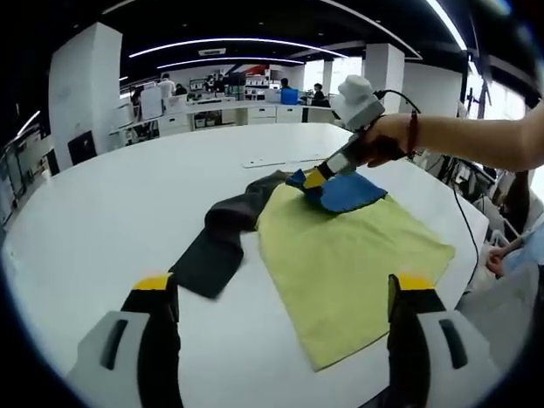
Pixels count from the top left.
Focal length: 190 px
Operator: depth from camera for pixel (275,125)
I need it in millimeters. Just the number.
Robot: 1040
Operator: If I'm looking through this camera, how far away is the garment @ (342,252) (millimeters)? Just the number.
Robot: 269
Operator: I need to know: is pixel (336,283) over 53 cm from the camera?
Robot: no
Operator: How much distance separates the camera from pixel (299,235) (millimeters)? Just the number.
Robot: 301
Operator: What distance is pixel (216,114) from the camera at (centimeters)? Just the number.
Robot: 421.4
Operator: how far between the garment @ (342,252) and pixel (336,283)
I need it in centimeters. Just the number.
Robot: 5.9
